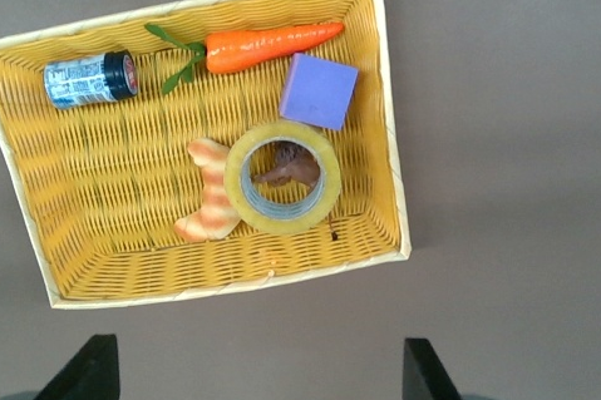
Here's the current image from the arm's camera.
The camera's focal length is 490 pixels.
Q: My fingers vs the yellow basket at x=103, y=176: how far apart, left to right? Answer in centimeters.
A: 20.3 left
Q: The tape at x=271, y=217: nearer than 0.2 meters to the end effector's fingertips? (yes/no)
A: No.
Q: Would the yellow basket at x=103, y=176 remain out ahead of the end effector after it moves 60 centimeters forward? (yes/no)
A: No.
